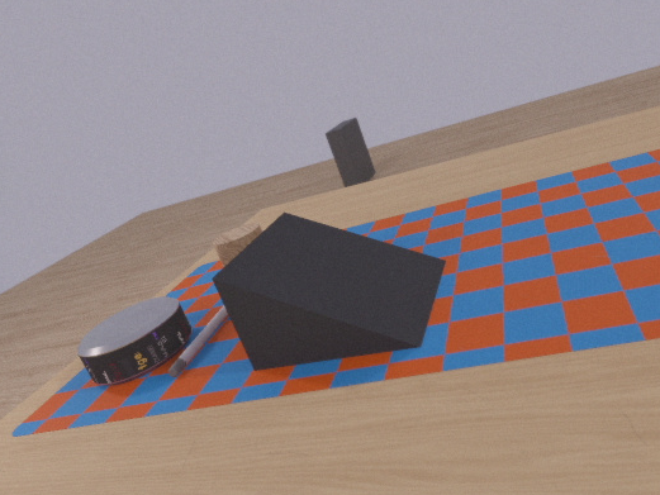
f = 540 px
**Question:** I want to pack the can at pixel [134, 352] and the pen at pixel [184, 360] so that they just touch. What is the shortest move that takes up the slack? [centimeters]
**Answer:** about 1.1 centimeters

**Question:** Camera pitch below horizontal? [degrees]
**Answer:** about 18°

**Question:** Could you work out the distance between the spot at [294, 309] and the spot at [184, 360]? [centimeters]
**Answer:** about 12.7 centimeters

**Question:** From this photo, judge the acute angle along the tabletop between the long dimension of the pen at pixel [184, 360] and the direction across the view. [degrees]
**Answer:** about 74°

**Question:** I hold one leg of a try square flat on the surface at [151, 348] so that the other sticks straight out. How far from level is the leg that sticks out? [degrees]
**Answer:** about 0°

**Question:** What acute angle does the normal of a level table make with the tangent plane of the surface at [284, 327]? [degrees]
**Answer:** about 0°

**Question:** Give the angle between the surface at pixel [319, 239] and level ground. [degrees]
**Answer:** about 31°

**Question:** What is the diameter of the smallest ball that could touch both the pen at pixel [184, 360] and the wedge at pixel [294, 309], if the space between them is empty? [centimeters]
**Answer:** about 7.0 centimeters

